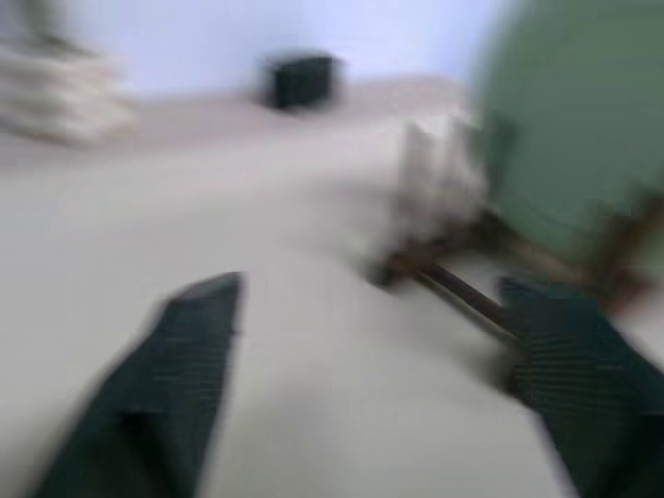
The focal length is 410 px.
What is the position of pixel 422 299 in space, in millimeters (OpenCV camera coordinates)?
(52, 28, 237)

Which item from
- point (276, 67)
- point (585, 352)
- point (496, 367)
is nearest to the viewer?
point (585, 352)

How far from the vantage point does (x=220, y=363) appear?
8.6 cm

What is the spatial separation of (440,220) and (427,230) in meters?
0.024

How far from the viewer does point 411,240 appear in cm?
26.3

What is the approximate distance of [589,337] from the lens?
7.1 cm

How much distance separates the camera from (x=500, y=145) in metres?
0.259

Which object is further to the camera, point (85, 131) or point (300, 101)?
point (300, 101)

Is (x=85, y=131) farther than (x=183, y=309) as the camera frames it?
Yes

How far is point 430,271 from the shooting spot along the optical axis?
249 millimetres

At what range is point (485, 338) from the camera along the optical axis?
215 millimetres

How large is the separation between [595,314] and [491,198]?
220mm

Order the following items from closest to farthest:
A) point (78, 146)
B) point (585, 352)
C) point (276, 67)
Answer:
point (585, 352) < point (78, 146) < point (276, 67)

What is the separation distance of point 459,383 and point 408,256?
86 mm

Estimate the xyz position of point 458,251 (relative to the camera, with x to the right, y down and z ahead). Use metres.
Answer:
(0.086, 0.001, 0.280)

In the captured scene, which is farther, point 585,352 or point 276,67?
point 276,67

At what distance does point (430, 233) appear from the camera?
0.273 metres

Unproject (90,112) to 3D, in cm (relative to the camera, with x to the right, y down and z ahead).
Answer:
(-24.5, -14.1, 41.3)

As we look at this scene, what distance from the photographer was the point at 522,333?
0.093 meters

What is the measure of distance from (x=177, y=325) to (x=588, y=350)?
7.1 cm

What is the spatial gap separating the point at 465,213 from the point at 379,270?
0.330 ft

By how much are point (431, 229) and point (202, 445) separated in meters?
0.230

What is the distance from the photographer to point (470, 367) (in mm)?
196
